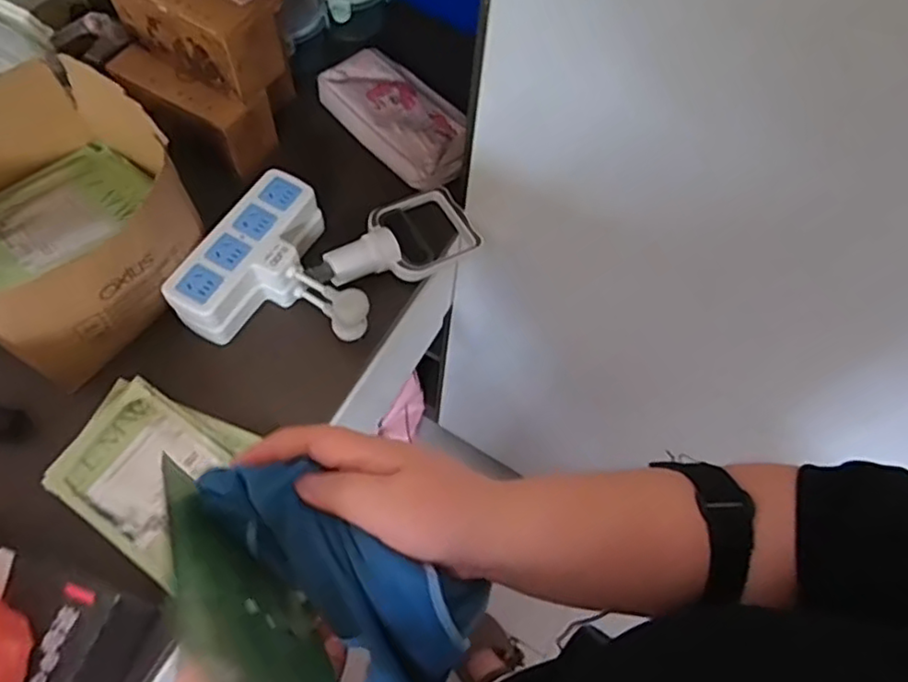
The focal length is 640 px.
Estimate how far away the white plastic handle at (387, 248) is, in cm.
68.7
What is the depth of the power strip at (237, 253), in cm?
64.8
